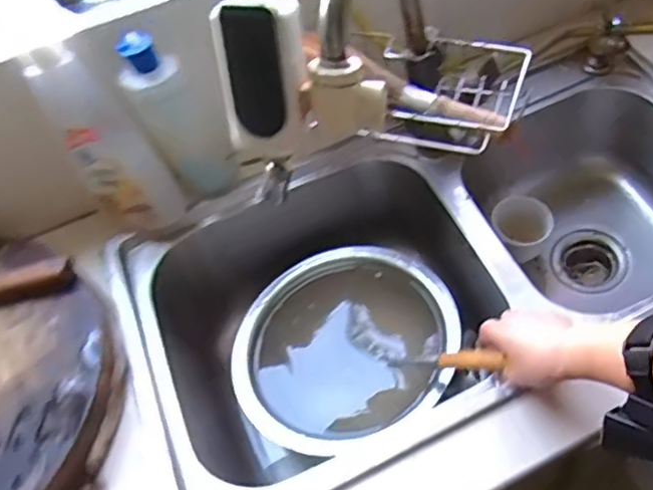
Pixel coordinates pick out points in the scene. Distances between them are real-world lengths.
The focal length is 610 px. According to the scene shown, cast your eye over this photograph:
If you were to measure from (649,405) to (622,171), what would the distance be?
551mm

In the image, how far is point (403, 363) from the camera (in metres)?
0.754

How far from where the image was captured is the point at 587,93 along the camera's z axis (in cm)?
82.8

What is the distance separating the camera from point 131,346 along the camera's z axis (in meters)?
0.726

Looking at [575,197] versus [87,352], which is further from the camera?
[575,197]

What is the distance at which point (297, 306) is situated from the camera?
0.848 meters

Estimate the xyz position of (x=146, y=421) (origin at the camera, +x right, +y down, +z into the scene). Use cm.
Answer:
(-17.9, 18.2, 66.6)

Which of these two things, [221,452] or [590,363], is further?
[221,452]

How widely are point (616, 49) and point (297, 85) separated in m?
0.491

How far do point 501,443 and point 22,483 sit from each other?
44.3cm

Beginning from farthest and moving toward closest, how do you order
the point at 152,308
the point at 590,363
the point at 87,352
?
the point at 152,308 → the point at 87,352 → the point at 590,363

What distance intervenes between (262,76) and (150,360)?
35.4cm

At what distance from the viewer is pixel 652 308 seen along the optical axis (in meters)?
0.599

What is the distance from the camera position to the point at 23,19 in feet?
2.317

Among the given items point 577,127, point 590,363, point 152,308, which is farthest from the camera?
point 577,127

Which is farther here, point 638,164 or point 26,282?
point 638,164

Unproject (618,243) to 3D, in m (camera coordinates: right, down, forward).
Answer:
(0.434, -0.004, 0.852)

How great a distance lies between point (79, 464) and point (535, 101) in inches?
28.47

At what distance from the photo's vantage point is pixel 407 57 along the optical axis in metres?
0.683

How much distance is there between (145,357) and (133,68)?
0.310 m

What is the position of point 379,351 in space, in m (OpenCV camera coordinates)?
(0.073, 0.142, 0.805)

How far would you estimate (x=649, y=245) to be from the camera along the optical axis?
0.818m

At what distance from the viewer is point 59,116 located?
0.721m
